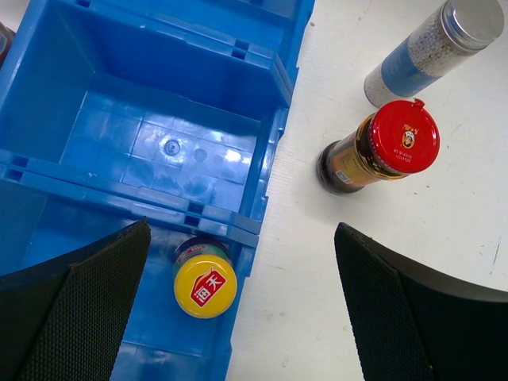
**Compute the depth of the blue-labelled bottle at (463, 27) in camera coordinates.
1) 27.8 cm 2) 207.2 cm 3) 54.3 cm 4) 106.1 cm**
1

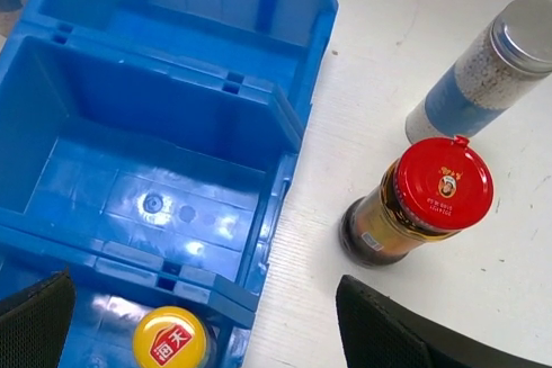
**Compute the depth of the yellow-capped bottle at (172, 347) in camera coordinates.
1) 37.8 cm 2) 19.6 cm**
2

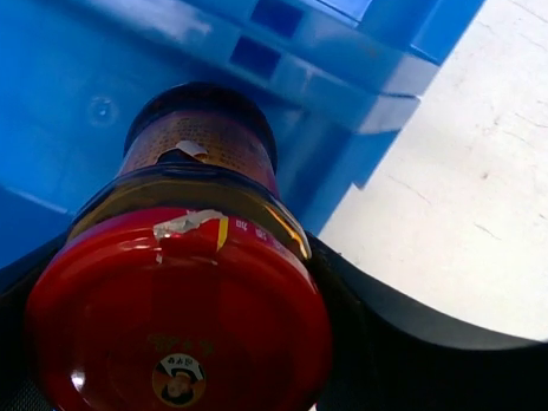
**Compute the depth of the glossy red-capped dark brown bottle at (178, 325) in camera coordinates.
1) 2.2 cm 2) 9.3 cm 3) 4.5 cm 4) 1.1 cm**
2

